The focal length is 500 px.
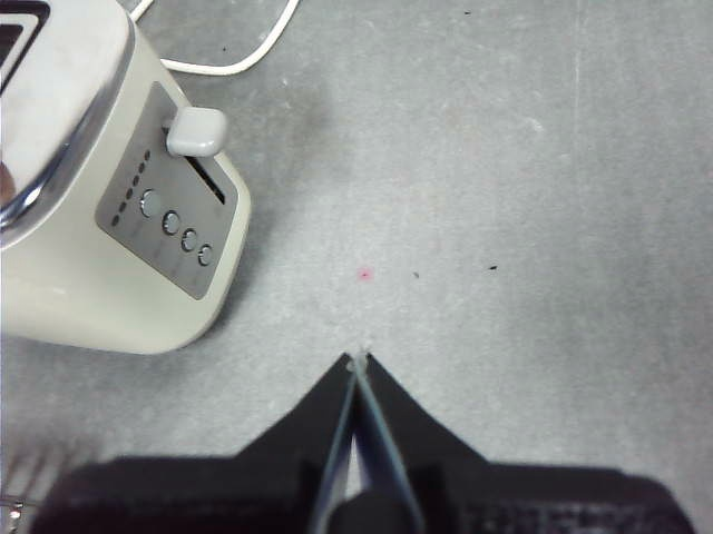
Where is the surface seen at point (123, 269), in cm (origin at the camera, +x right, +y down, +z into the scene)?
(-11.9, 0.2, 24.8)

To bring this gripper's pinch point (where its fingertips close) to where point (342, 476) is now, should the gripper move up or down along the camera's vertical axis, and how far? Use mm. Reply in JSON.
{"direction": "down", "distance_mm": 19}

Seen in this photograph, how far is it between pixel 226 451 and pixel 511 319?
0.203 m

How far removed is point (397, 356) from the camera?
331 millimetres

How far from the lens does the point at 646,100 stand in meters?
0.379

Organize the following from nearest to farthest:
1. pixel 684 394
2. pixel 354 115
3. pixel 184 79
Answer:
pixel 684 394, pixel 354 115, pixel 184 79

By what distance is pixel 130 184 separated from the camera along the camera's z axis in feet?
0.787

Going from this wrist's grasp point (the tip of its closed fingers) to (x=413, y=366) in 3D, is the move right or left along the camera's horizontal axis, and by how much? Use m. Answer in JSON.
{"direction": "right", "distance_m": 0.032}

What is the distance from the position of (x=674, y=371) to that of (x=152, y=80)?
1.092 feet

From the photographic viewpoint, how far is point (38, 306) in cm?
24.4

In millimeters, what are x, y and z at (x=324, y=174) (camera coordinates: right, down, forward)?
(-32, -73, 397)

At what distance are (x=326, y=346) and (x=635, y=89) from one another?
0.994 ft

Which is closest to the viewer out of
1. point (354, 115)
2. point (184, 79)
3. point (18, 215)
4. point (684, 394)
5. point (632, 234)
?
point (18, 215)

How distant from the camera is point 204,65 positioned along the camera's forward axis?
0.466 m

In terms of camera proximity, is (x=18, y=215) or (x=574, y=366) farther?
(x=574, y=366)

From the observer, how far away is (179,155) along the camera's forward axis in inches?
10.18

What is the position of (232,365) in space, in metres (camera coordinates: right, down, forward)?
(-0.091, 0.069, 0.346)

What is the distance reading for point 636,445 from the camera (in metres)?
0.290

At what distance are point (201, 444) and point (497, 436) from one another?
18.8 centimetres

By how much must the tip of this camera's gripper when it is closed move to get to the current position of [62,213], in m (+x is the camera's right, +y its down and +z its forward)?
(-0.125, -0.048, 0.075)

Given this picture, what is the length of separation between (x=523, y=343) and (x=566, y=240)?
0.079 metres

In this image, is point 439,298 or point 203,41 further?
point 203,41

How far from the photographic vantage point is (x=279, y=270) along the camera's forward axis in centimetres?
36.9

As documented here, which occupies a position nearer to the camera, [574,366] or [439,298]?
[574,366]

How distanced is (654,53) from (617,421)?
0.942 feet

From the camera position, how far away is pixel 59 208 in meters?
0.207

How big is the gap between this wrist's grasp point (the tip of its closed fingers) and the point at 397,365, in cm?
20.0
